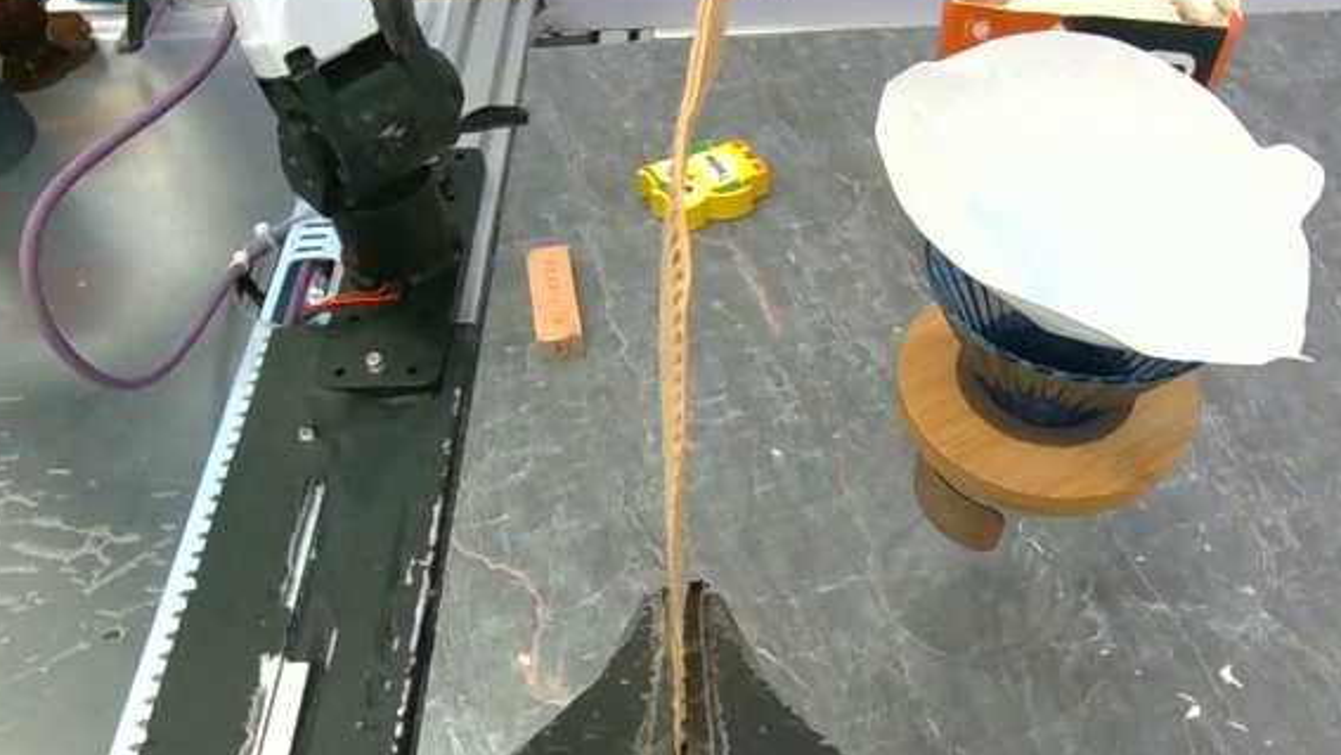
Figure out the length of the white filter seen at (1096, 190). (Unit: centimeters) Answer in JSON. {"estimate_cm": 11.3}
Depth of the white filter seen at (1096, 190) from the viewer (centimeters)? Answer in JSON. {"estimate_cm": 26.1}
